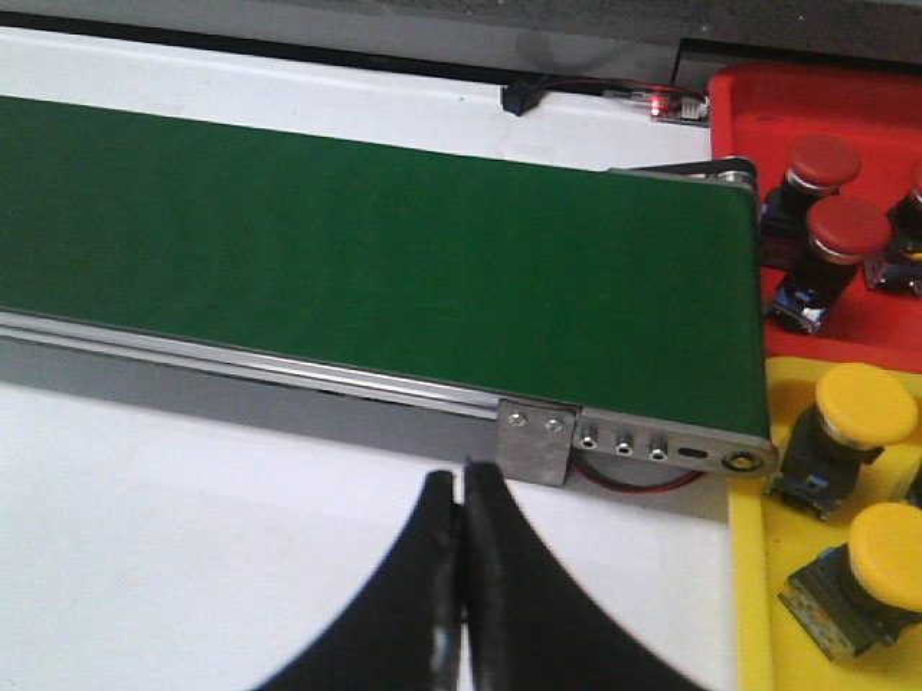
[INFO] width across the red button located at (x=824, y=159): 3.5 cm
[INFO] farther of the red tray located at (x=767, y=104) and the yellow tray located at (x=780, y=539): the red tray
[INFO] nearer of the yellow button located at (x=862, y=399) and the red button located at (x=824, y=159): the yellow button
